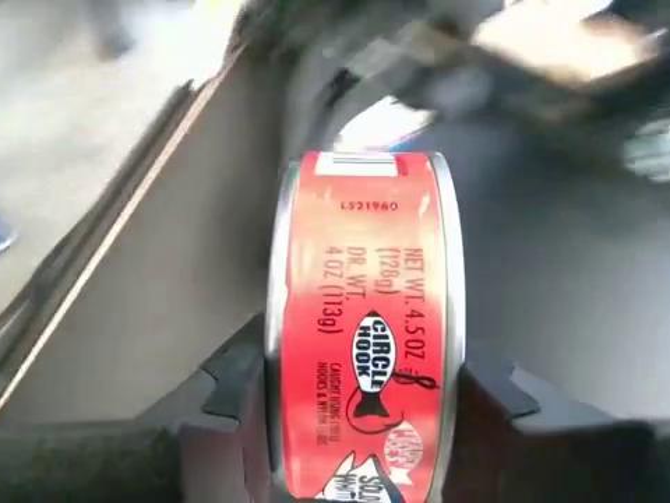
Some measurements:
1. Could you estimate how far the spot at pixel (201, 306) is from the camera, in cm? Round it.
It's 33cm away.
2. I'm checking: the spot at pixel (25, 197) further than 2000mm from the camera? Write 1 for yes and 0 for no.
0
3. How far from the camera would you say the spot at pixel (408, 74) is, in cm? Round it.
25cm or so.
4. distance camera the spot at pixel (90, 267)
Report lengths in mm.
Around 321mm.
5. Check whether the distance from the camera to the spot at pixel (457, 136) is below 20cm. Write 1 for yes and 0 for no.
0
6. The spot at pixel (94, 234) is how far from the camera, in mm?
That's 328mm.
